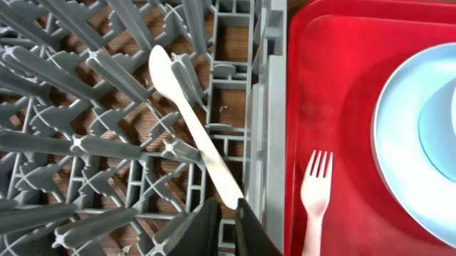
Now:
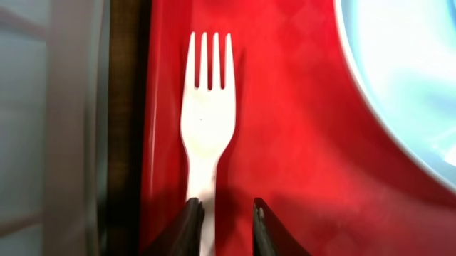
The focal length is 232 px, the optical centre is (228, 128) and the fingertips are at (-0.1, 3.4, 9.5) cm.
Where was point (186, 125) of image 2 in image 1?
[302, 194]
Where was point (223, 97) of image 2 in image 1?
[324, 182]
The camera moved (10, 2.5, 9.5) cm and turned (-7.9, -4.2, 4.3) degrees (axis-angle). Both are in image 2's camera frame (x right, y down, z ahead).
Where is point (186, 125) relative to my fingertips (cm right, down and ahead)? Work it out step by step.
In image 1: (302, 194)
Lens distortion: small
Corrected for the turn = (302, 194) rotated by (7.9, 4.2, -4.3) degrees = (322, 156)
Disparity in x = 322 - 186 = 136 px
Pixels from centre = 322 - 228 = 94 px
Depth = (focal length × move right - pixels from centre × move ahead) / disparity = (232 × 10 - 94 × 9.5) / 136 = (2320 - 893) / 136 = 1427 / 136 = 10.5 cm
Right of the camera = (x - centre x) × depth / focal length = (186 - 228) × 10.5 / 232 = -1.9 cm
Down from the camera = (y - centre y) × depth / focal length = (125 - 128) × 10.5 / 232 = -0.1 cm
Offset = (right, down, depth) - fingertips = (-1.9, -0.1, 10.5) - (-0.1, 3.4, 9.5) = (-1.8, -3.5, 1.0) cm
Would closing now pinch that exact spot? no
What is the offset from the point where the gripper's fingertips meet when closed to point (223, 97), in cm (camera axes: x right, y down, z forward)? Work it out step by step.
In image 1: (324, 182)
Lens distortion: small
Corrected for the turn = (324, 182) rotated by (7.9, 4.2, -4.3) degrees = (345, 142)
Disparity in x = 345 - 223 = 122 px
Pixels from centre = 345 - 228 = 117 px
Depth = (focal length × move right - pixels from centre × move ahead) / disparity = (232 × 10 - 117 × 9.5) / 122 = (2320 - 1111.5) / 122 = 1208.5 / 122 = 9.9 cm
Right of the camera = (x - centre x) × depth / focal length = (223 - 228) × 9.9 / 232 = -0.2 cm
Down from the camera = (y - centre y) × depth / focal length = (97 - 128) × 9.9 / 232 = -1.3 cm
Offset = (right, down, depth) - fingertips = (-0.2, -1.3, 9.9) - (-0.1, 3.4, 9.5) = (-0.1, -4.7, 0.4) cm
Would closing now pinch that exact spot? no
